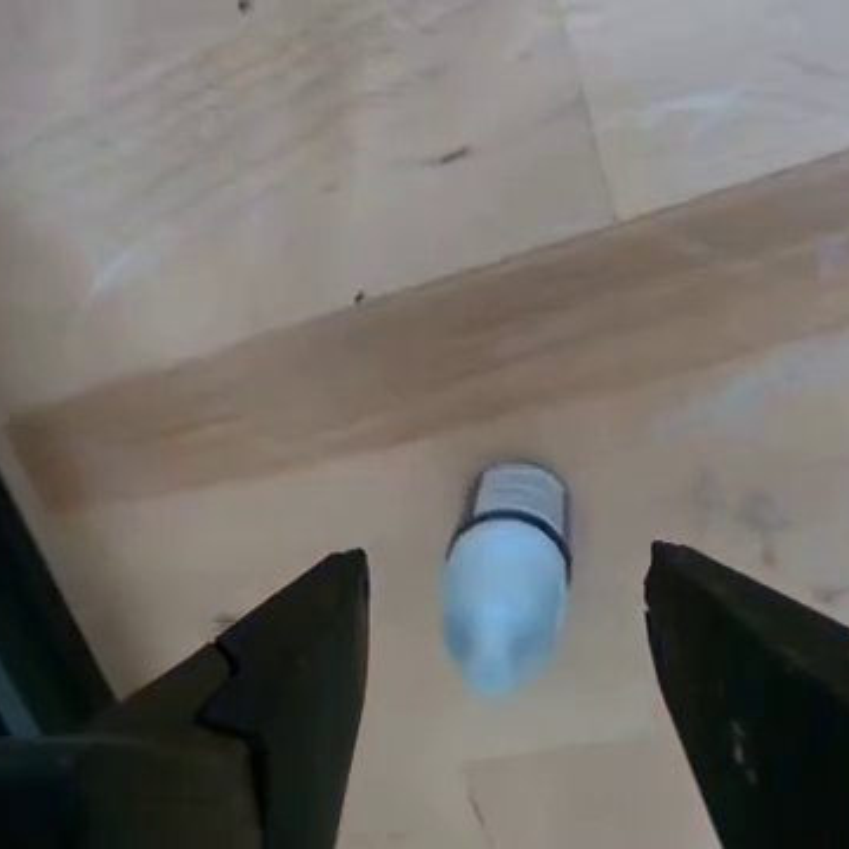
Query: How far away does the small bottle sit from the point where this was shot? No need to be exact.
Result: 11 cm
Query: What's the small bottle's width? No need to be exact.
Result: 2 cm
